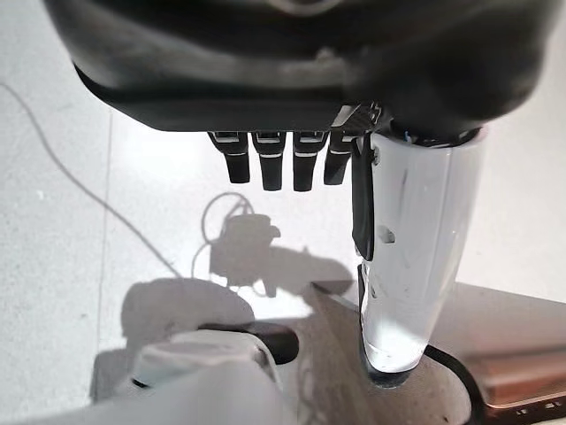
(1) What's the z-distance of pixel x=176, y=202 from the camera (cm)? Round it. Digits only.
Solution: 53
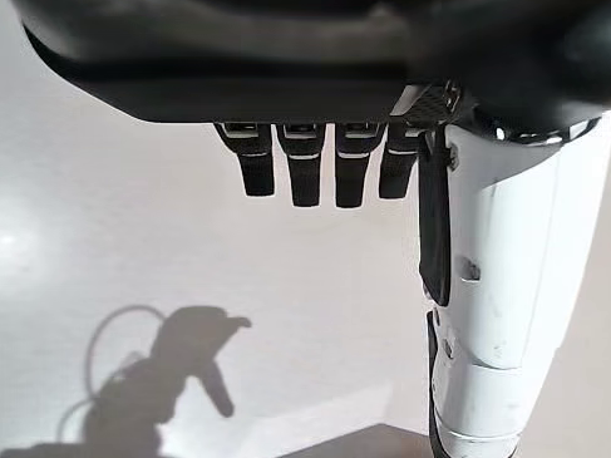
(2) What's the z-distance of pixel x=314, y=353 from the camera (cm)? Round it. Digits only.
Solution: 67
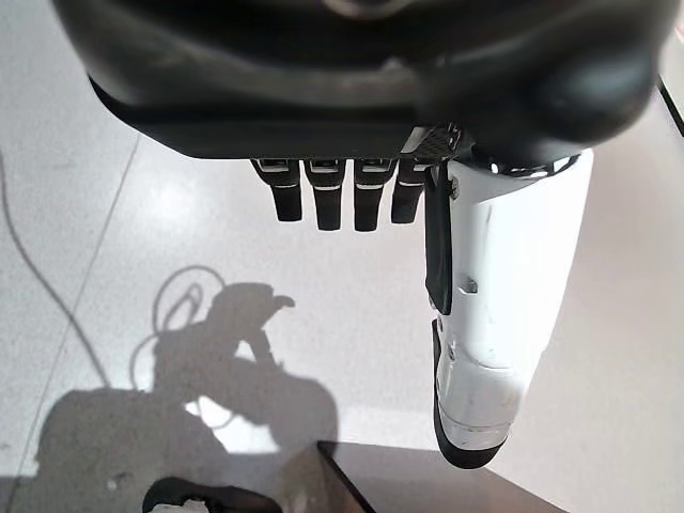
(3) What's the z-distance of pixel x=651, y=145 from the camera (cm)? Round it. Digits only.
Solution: 114
